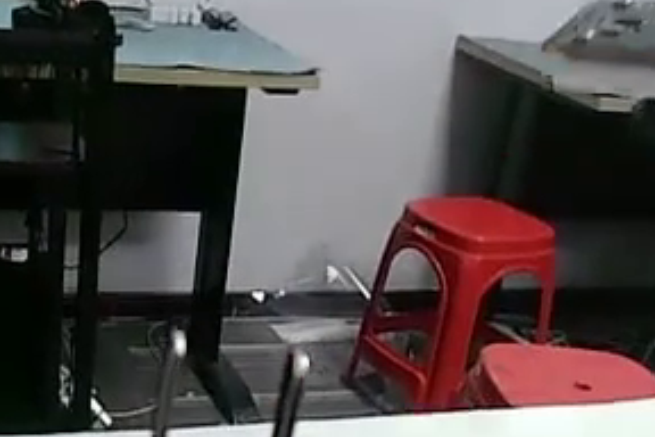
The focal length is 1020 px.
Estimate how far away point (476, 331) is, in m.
2.13
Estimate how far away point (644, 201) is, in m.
2.47
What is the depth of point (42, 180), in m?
1.33
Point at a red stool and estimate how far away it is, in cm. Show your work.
Location: (515, 376)
Edge pixels: (469, 375), (653, 375)
Apparent size = 653 − 469 = 184 px
Actual size ≈ 27.8 cm
Depth = focal length × actual size / apparent size = 1020 × 27.8 / 184 = 154.1 cm
